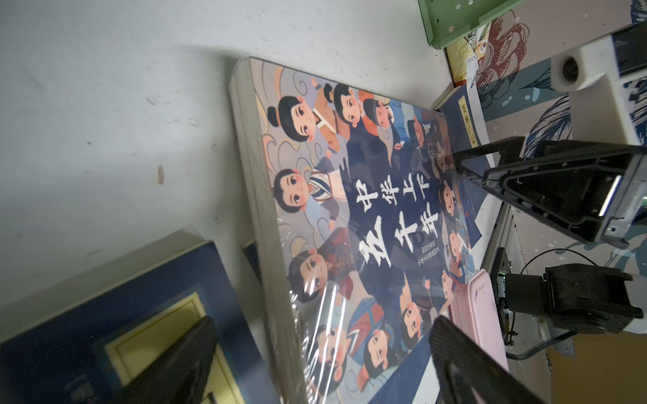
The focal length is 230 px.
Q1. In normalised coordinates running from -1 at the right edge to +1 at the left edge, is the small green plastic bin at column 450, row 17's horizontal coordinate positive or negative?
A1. Negative

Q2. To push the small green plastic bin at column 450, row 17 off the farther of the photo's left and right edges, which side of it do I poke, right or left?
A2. Right

